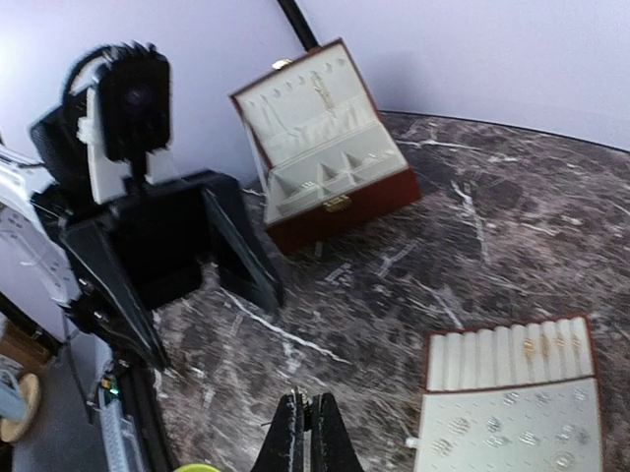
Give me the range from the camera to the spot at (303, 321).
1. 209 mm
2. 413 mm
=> 2. 413 mm
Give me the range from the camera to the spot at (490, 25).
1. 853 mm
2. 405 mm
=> 2. 405 mm
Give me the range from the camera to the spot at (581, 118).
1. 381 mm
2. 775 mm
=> 1. 381 mm
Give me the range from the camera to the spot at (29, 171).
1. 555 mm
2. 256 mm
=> 2. 256 mm
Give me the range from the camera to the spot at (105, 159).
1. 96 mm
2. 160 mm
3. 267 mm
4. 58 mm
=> 2. 160 mm
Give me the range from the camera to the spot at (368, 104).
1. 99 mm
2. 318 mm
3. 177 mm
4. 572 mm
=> 4. 572 mm
